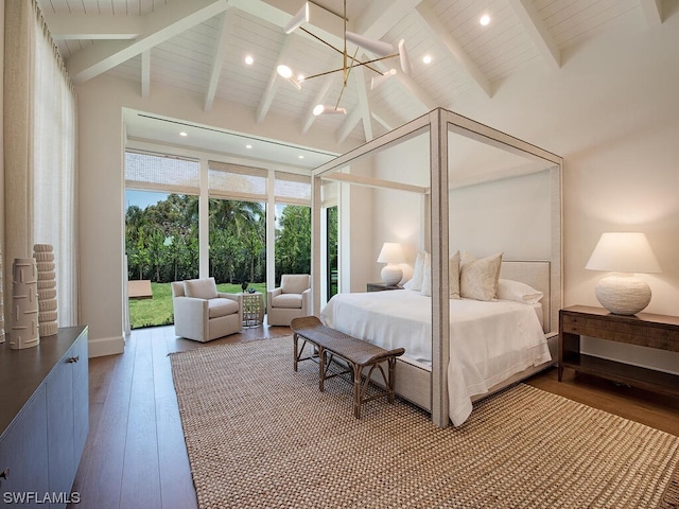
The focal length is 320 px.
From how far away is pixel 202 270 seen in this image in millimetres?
5375

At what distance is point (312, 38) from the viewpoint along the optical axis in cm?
376

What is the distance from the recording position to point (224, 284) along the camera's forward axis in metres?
5.66

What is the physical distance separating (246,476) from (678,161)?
4.06m

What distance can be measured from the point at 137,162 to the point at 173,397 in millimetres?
3853

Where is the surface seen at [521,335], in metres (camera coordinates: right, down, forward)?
(1.62, 0.72, 2.84)

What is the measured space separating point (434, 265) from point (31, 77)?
304cm

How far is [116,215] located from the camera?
12.6 feet

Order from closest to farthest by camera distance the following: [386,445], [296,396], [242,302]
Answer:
[386,445] → [296,396] → [242,302]

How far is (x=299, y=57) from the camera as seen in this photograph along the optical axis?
4109 mm

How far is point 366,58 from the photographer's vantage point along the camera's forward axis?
13.3ft

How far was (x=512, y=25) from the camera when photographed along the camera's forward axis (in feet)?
11.1

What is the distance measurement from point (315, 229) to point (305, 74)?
2.27 meters

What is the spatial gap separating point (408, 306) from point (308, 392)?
1164 mm

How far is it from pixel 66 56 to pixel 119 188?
4.59ft

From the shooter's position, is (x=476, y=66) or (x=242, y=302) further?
(x=242, y=302)

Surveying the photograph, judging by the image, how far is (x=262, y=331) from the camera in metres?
4.85

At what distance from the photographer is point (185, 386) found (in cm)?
285

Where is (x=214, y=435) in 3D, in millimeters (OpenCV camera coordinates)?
(-815, 1183, 2090)

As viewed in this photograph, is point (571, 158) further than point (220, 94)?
No

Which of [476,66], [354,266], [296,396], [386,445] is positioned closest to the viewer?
[386,445]

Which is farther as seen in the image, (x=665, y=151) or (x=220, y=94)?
(x=220, y=94)

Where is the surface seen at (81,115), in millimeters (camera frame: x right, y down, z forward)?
(-2946, -1591, 3645)
